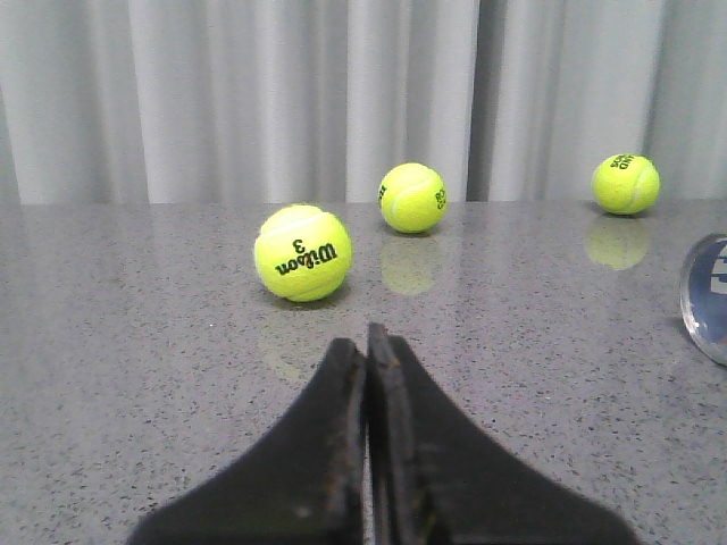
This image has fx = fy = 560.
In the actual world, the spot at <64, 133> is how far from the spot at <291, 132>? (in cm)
Around 25.4 cm, point to point.
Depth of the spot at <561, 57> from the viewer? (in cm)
The depth is 66.1 cm.
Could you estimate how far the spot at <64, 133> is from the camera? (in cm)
It's about 63.3 cm away.
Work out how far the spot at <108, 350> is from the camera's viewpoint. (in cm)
Roughly 33.2 cm.
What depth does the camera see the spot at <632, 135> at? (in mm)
Maybe 662 mm.
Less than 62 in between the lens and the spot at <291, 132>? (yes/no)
yes
